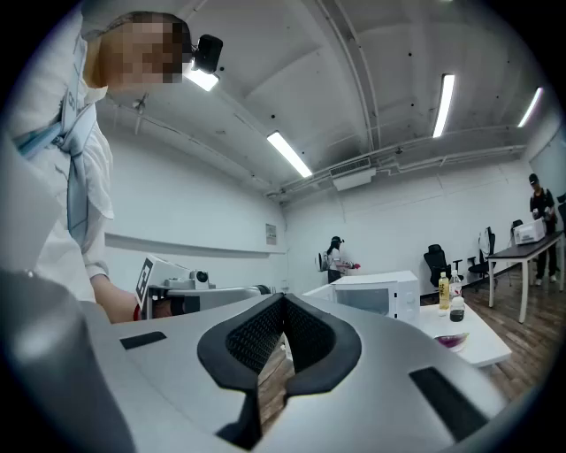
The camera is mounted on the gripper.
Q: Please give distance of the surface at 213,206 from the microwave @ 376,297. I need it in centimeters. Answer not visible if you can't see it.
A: 260 cm.
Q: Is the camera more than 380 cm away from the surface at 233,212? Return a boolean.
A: False
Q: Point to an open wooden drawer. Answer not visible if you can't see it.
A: not visible
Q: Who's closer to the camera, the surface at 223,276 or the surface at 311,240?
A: The surface at 223,276.
